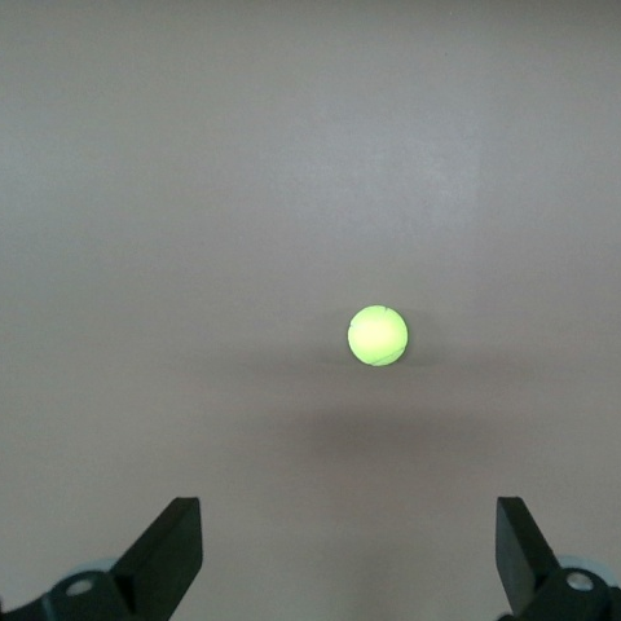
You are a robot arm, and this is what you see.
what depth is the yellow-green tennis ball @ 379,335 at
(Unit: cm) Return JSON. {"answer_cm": 53.3}
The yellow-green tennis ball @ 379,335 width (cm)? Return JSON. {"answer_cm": 6.3}
